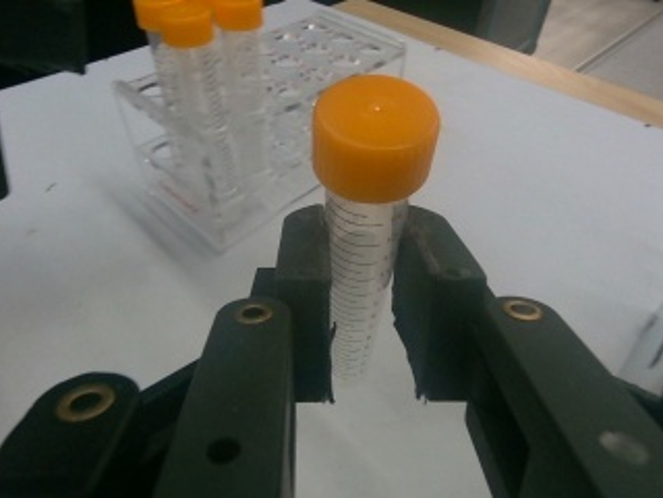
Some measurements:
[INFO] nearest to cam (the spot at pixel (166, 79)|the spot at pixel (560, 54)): spot at pixel (166, 79)
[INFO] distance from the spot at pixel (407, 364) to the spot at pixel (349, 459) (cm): 5.1
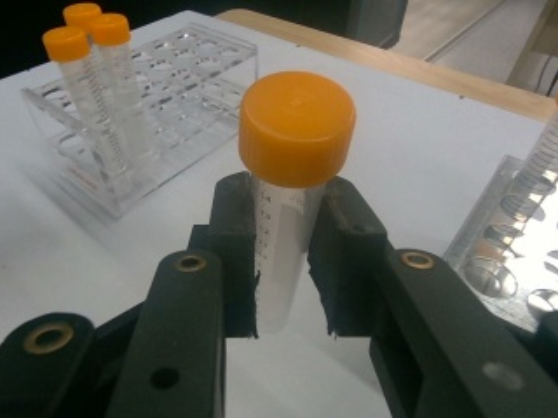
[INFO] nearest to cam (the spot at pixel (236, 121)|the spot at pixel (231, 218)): spot at pixel (231, 218)
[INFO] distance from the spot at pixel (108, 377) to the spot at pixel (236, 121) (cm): 30.5
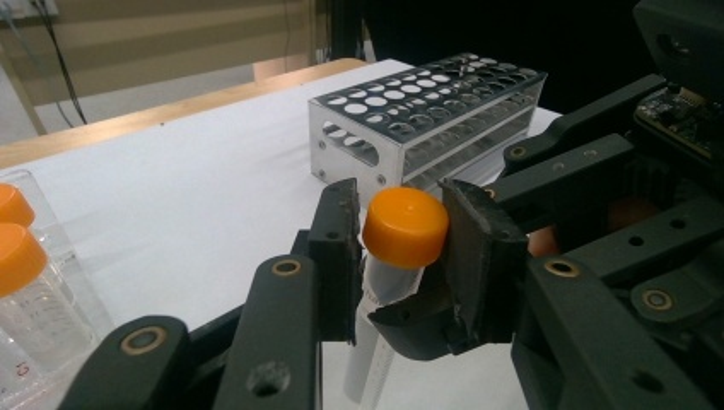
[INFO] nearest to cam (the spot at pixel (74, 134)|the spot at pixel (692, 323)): spot at pixel (692, 323)
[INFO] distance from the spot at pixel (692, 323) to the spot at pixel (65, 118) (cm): 168.6
